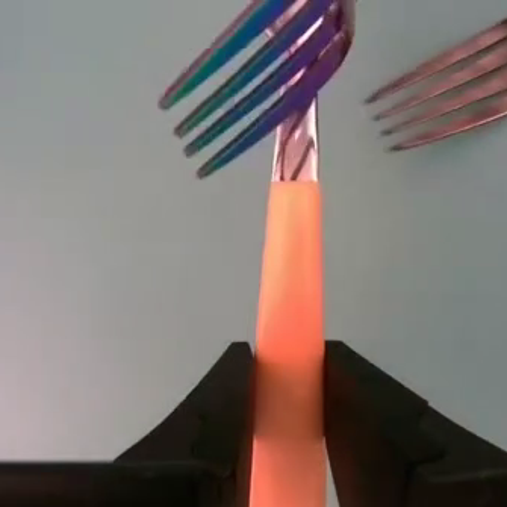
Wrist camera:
In the wrist-mounted camera's picture, how far above or below the tool's aim does the orange-handled fork at 288,303 appear? up 1.7cm
what is distance of the orange-handled fork at 288,303 to the camera 9.7cm
